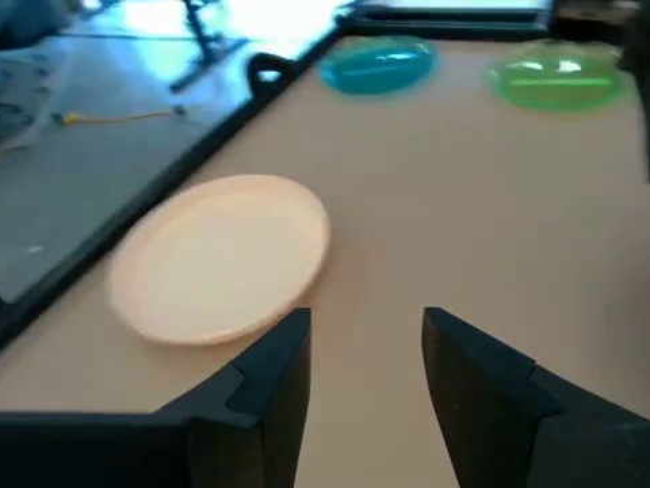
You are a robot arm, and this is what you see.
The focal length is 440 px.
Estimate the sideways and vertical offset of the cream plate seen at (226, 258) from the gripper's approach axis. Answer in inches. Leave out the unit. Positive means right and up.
(-3.8, -3.2)

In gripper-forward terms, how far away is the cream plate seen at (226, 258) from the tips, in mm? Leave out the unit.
256

